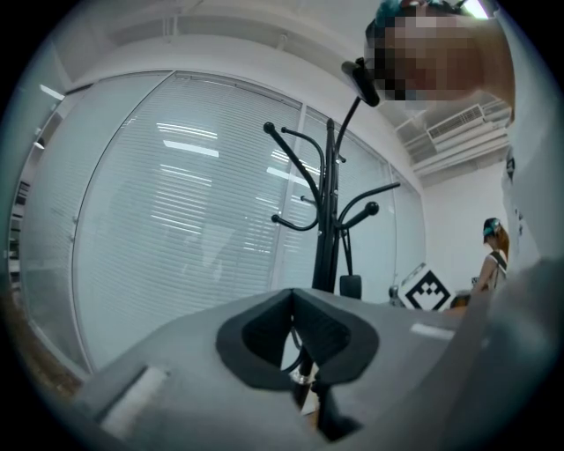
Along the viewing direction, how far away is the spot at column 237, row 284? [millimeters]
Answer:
574mm.
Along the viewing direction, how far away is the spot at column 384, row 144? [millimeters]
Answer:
1594mm.
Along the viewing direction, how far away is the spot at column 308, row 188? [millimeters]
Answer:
820mm.
